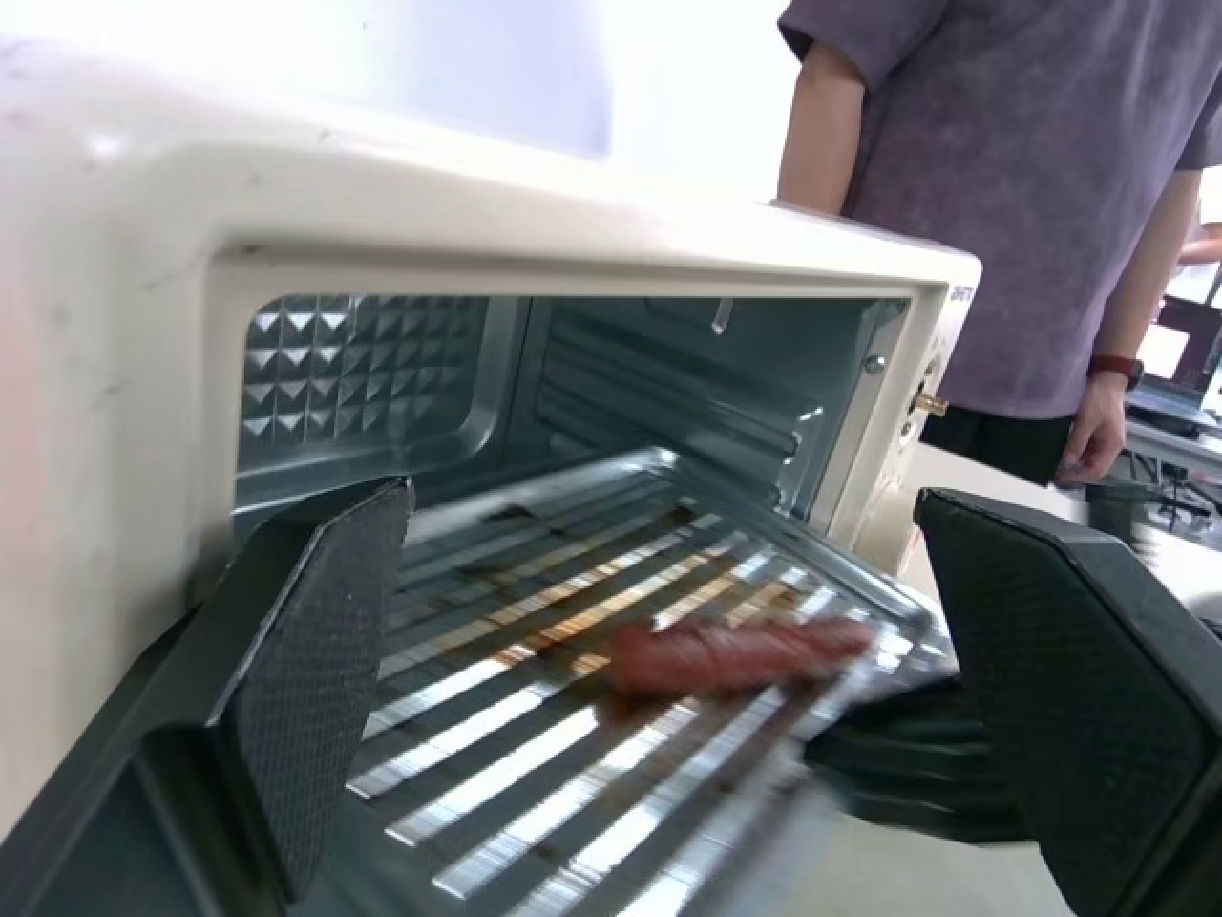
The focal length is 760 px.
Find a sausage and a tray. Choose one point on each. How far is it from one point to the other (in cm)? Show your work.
Sausage: at (707, 658), depth ≈ 21.8 cm
Tray: at (537, 793), depth ≈ 17.7 cm
Difference across the image ≈ 5.0 cm
Depth difference = 21.8 − 17.7 = 4.1 cm
Total distance = √(difference across the image² + depth difference²) = √(5.0² + 4.1²) = 6.5 cm
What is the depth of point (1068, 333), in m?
0.848
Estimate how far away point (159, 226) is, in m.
0.077
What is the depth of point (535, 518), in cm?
30.0
